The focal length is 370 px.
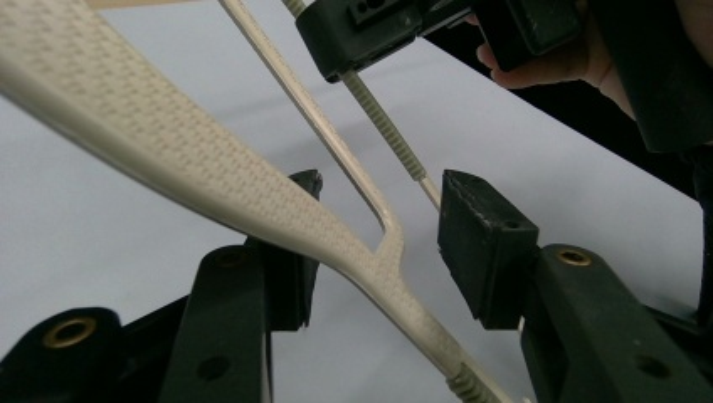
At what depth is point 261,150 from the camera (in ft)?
0.82

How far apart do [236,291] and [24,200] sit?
0.18 m

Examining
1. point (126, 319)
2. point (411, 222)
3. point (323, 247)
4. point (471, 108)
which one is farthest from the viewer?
point (471, 108)

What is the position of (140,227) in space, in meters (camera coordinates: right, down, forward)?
(-0.110, 0.013, 0.185)

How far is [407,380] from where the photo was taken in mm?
169

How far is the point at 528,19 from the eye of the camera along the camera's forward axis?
11.9cm

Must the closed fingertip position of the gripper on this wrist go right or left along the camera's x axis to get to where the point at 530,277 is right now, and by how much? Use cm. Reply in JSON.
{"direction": "right", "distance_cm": 2.8}

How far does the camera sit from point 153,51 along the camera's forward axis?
0.968 feet

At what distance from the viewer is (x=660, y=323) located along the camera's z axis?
6.4 cm

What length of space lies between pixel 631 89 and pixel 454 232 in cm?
10.6

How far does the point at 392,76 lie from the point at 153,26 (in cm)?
22.7

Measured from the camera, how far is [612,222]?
307mm

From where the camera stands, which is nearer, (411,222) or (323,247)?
(323,247)

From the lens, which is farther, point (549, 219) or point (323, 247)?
point (549, 219)

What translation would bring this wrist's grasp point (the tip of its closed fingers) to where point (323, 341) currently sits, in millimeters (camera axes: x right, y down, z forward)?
(-25, 64, 60)

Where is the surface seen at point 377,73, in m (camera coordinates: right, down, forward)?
(0.021, -0.133, 0.376)

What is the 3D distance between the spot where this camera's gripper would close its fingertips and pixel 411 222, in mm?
132

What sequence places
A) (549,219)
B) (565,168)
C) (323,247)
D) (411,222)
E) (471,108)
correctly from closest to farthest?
(323,247) < (411,222) < (549,219) < (565,168) < (471,108)

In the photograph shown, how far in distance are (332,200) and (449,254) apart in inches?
5.49

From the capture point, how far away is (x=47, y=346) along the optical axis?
0.05 metres

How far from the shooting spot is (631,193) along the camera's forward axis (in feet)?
1.15

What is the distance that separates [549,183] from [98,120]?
346 mm

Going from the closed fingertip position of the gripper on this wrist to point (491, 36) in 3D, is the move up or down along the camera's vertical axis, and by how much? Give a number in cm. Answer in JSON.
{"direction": "up", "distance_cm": 7.4}

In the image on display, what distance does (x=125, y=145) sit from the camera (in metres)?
0.04

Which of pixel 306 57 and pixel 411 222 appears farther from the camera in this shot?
pixel 306 57

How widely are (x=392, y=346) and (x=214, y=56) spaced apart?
0.28 meters

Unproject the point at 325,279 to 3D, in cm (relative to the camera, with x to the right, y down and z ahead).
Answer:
(-1.7, 4.1, 19.4)
